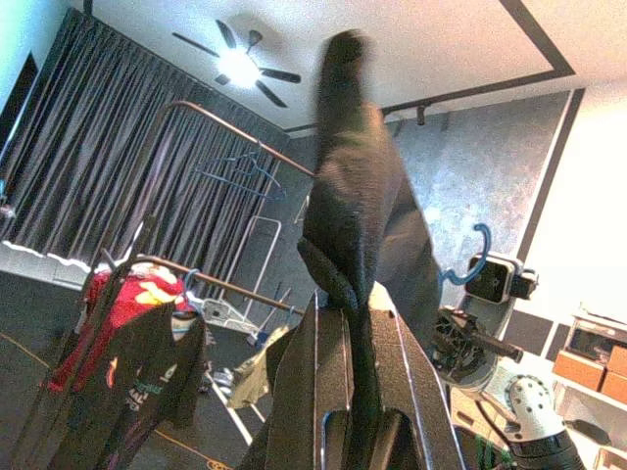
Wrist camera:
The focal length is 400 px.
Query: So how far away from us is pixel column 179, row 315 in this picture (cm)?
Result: approx. 94.6 cm
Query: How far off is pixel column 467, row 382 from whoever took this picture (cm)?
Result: approx. 35.6 cm
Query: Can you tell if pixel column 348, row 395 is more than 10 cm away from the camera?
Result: no
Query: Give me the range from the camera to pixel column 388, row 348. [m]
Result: approx. 0.076 m
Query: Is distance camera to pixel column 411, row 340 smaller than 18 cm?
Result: yes
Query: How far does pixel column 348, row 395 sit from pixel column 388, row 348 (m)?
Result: approx. 0.014 m
